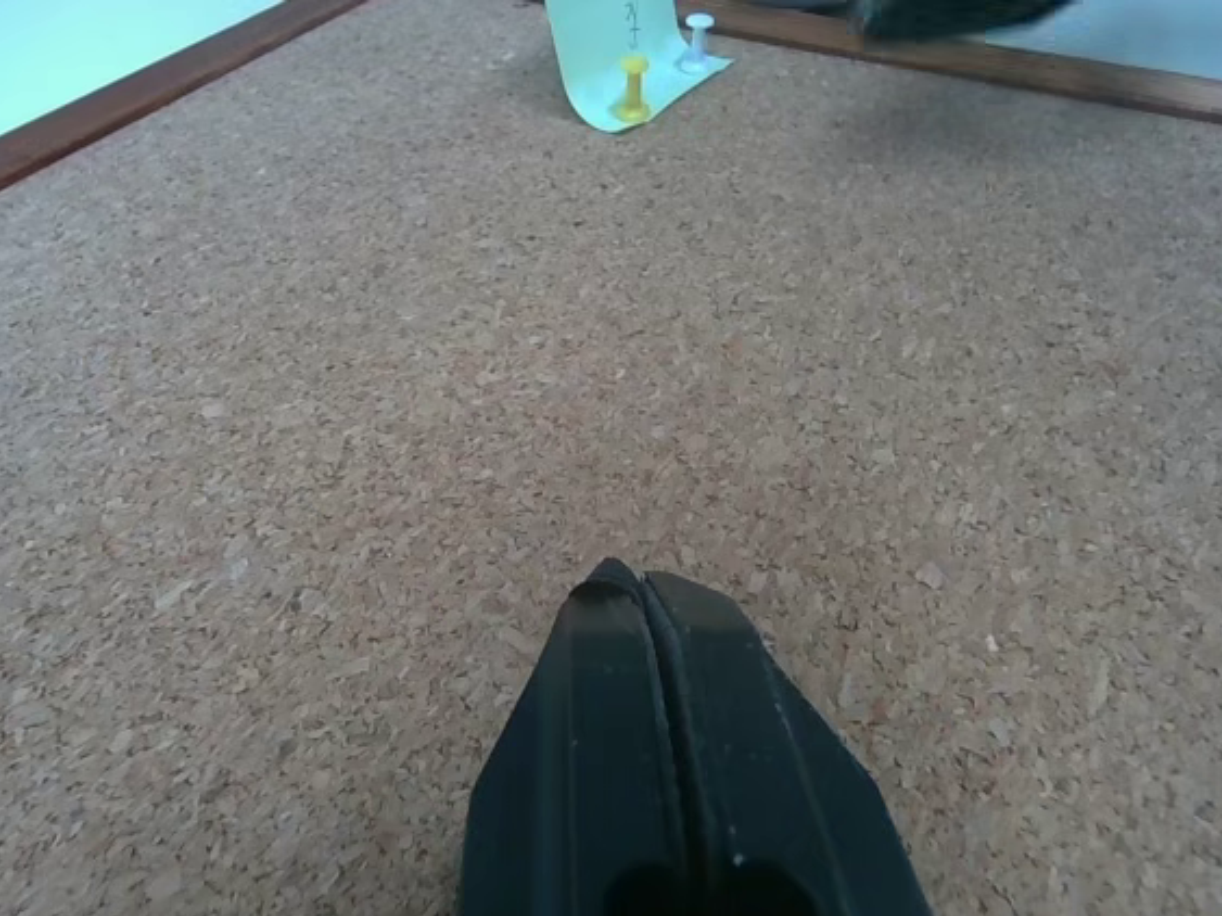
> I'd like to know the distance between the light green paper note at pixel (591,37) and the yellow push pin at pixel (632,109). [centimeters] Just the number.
2.0
